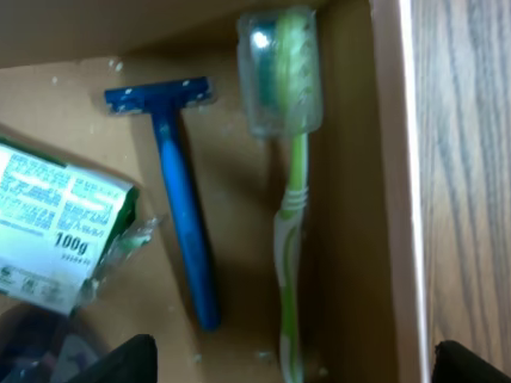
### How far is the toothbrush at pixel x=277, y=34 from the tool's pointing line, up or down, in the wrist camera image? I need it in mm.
It's 70 mm up.

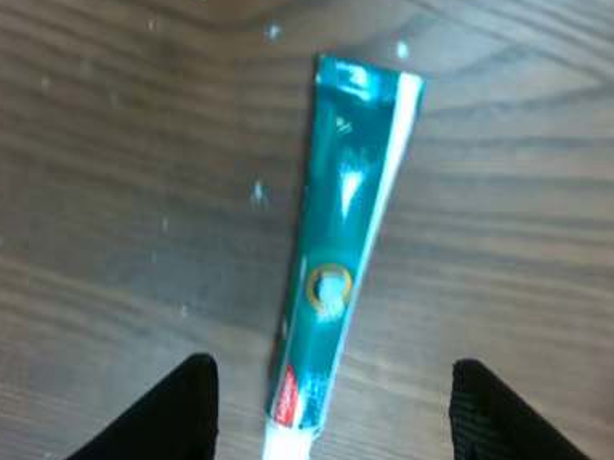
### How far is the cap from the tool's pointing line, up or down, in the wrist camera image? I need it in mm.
It's 107 mm down.

